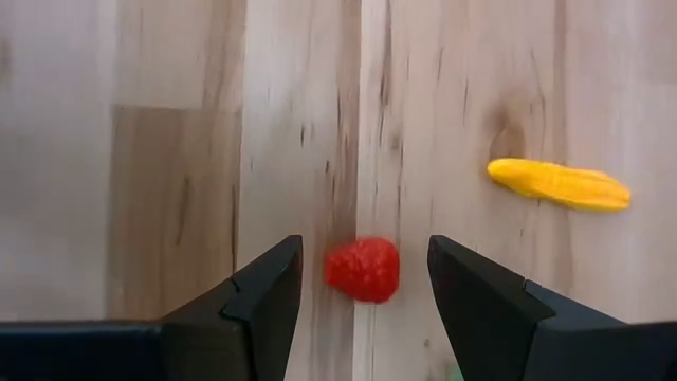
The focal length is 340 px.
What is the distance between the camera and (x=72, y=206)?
0.117 metres

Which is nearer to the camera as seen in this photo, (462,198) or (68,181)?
(68,181)

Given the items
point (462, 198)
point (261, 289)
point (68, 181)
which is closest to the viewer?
point (261, 289)

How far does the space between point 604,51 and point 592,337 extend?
16.3 cm

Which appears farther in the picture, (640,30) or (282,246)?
(640,30)

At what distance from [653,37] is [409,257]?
0.158 meters

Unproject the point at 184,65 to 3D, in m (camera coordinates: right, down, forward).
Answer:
(-0.058, -0.047, 0.125)

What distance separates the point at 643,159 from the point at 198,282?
0.665 ft

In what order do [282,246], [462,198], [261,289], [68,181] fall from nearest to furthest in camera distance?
1. [261,289]
2. [282,246]
3. [68,181]
4. [462,198]

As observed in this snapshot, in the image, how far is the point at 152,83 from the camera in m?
0.124

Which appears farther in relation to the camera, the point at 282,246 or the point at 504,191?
the point at 504,191

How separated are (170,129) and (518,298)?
120mm

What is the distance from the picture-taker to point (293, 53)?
131mm

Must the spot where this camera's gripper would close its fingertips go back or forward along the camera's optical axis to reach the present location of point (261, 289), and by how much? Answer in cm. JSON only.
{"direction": "back", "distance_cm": 4.2}

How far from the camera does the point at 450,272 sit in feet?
0.292

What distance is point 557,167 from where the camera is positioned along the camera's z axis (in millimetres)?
137

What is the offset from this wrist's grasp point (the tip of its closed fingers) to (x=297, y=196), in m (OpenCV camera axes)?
(-0.027, -0.018, 0.021)

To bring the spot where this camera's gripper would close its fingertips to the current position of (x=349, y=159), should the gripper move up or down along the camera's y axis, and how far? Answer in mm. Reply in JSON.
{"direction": "up", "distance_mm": 32}

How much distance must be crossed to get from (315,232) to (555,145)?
112 millimetres

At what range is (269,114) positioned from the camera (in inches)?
5.08

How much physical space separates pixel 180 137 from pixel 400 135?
0.083 meters

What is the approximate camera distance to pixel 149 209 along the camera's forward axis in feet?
0.397

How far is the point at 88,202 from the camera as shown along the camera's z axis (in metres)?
0.119

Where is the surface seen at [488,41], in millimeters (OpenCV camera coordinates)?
(63, -65, 145)

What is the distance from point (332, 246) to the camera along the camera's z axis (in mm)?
132

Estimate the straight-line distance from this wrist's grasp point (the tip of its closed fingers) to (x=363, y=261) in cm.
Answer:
1.2

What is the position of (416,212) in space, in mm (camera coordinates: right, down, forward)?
(30, 8, 139)
